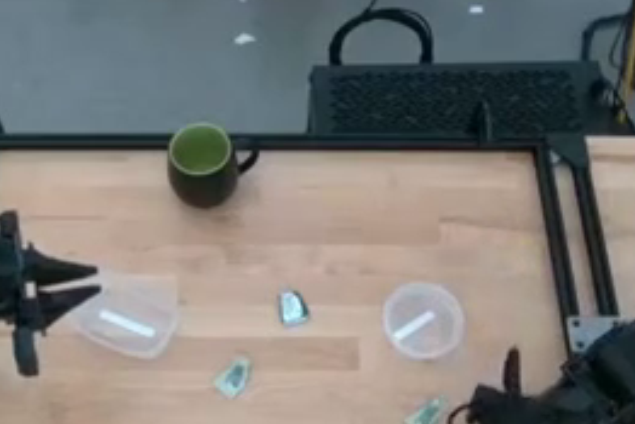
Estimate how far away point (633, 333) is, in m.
0.797
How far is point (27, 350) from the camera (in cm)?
76.5
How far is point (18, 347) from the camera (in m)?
0.768
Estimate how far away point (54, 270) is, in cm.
84.1
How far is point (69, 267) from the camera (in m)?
0.841
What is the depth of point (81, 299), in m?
0.833
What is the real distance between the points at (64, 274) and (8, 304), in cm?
8.0
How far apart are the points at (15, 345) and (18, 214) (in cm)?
15.4
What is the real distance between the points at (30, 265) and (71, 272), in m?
0.045
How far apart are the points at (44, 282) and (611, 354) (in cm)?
61.4
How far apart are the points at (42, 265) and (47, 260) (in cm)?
0.8
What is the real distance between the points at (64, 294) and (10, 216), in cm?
10.6
